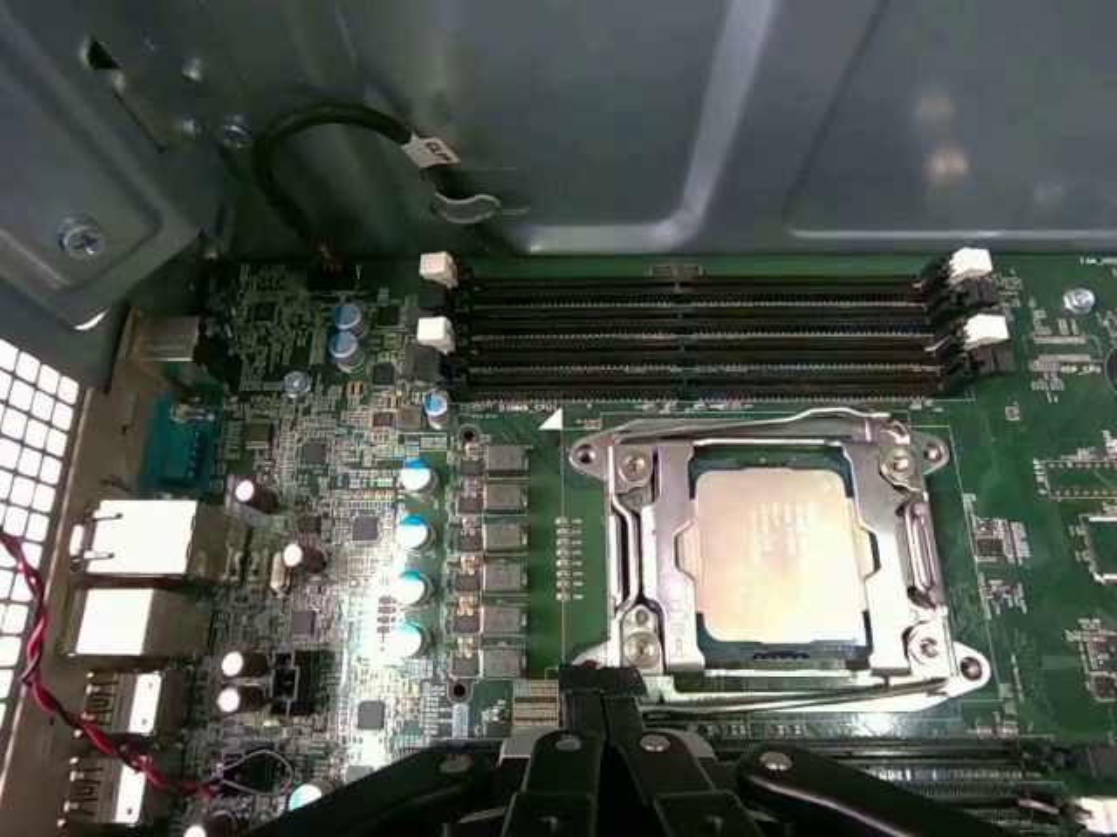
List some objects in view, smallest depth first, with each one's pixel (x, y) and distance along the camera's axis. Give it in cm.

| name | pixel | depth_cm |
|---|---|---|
| black cable | [302, 119] | 15.2 |
| cylindrical capacitor | [313, 790] | 15.7 |
| cylindrical capacitor | [231, 700] | 15.9 |
| cylindrical capacitor | [234, 663] | 16.0 |
| cylindrical capacitor | [407, 640] | 16.7 |
| cylindrical capacitor | [301, 557] | 17.0 |
| cylindrical capacitor | [411, 588] | 17.0 |
| metal CPU socket bracket | [821, 553] | 17.1 |
| cylindrical capacitor | [414, 534] | 17.4 |
| cylindrical capacitor | [250, 492] | 17.4 |
| cylindrical capacitor | [416, 478] | 17.9 |
| green motherboard | [358, 564] | 18.0 |
| cylindrical capacitor | [437, 407] | 18.5 |
| cylindrical capacitor | [348, 354] | 19.1 |
| black RAM slot | [756, 347] | 19.5 |
| cylindrical capacitor | [348, 316] | 19.5 |
| cylindrical capacitor | [297, 384] | 19.5 |
| black RAM slot | [505, 321] | 19.7 |
| black RAM slot | [571, 288] | 20.1 |

